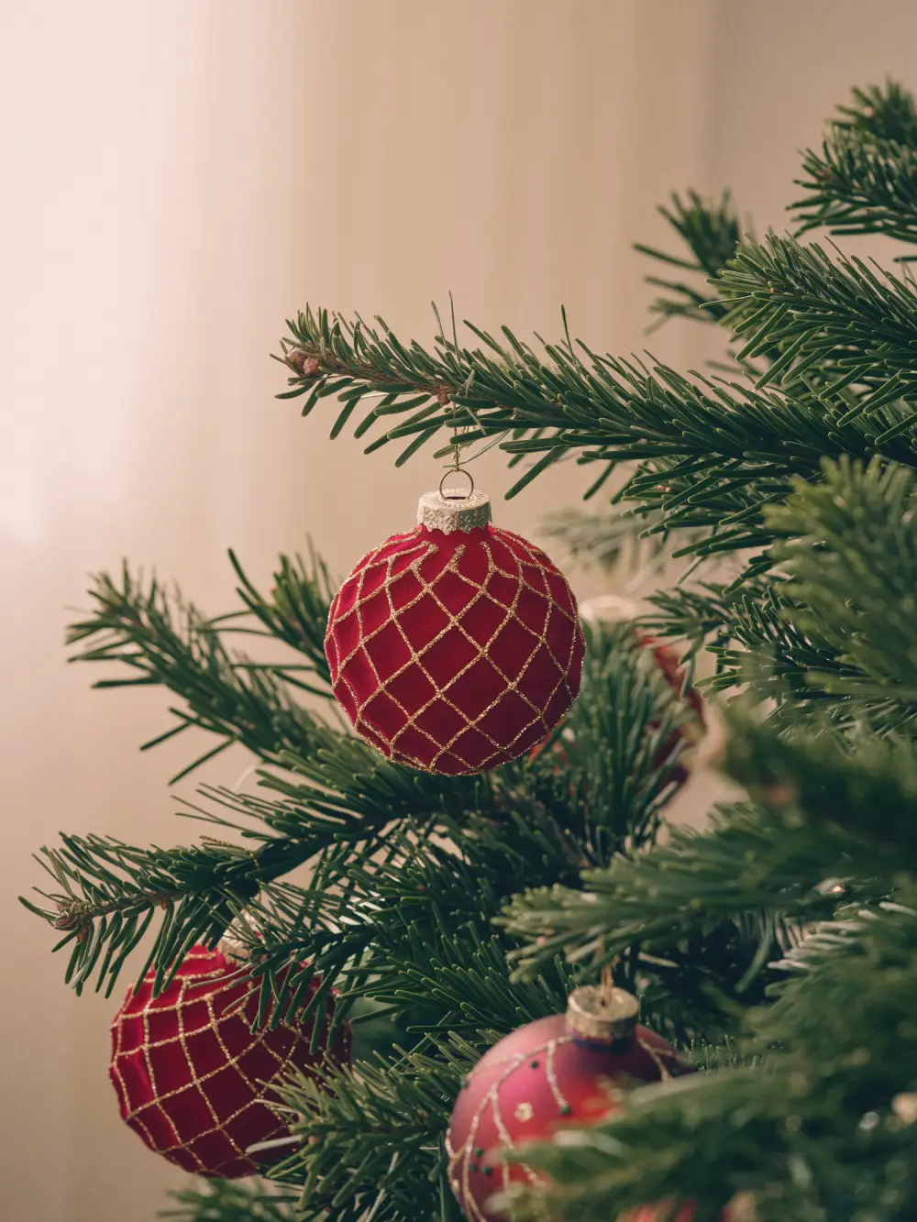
<question>Give an estimate of the overall length of the ornament cap @ (x=454, y=511). Use cm.</question>
<answer>2.0</answer>
<question>Which sits further from the lens, the green fir branch @ (x=193, y=670) or the red christmas ornament @ (x=455, y=642)?</question>
<answer>green fir branch</answer>
<question>What's the grasp width for the red christmas ornament @ (x=455, y=642), in cm?</question>
<answer>6.9</answer>
<question>Give me the depth of the pine branch @ (x=143, y=892). Use cm.</question>
<answer>47.1</answer>
<question>I want to know how far the ornament cap @ (x=454, y=511) is from the red christmas ornament @ (x=455, y=642). Use cm.</question>
<answer>3.8</answer>
<question>Determine the physical width of the green fir branch @ (x=193, y=670). Use cm.</question>
<answer>4.5</answer>
